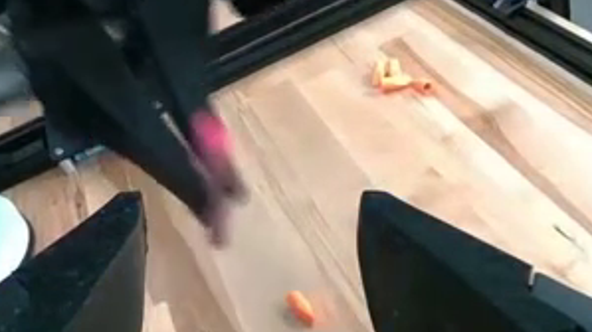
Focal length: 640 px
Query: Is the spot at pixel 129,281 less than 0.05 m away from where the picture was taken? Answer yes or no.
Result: No
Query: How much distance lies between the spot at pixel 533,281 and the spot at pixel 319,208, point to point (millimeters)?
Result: 424 mm
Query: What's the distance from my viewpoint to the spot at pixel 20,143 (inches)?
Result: It's about 25.0 in away.
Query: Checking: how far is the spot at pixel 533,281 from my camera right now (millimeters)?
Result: Around 78 mm.
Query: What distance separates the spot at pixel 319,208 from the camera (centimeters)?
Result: The depth is 50.2 cm.
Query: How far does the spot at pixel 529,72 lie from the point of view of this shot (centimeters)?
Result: It's about 55.3 cm away.
